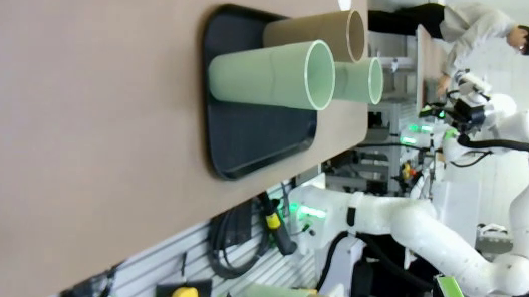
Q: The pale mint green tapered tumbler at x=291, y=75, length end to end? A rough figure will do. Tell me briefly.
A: Roughly 171mm.
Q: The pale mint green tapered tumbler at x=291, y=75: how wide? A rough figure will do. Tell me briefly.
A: Something like 72mm.
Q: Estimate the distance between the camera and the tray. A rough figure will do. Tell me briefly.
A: Its depth is about 592mm.
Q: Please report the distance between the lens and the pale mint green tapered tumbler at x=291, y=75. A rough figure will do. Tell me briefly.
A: Its depth is about 414mm.
